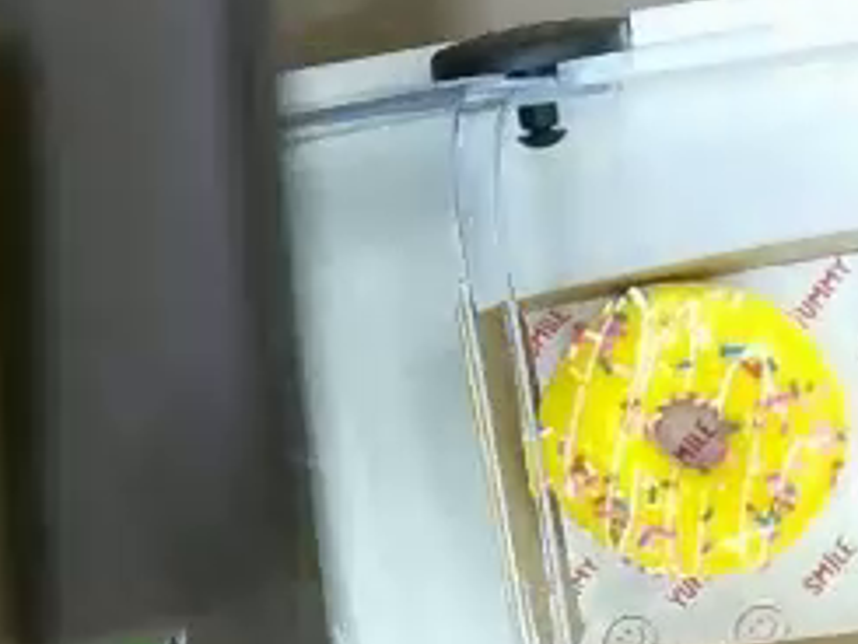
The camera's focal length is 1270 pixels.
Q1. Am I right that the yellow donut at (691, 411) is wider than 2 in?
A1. Yes

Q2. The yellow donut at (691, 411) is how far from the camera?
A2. 37.3 cm

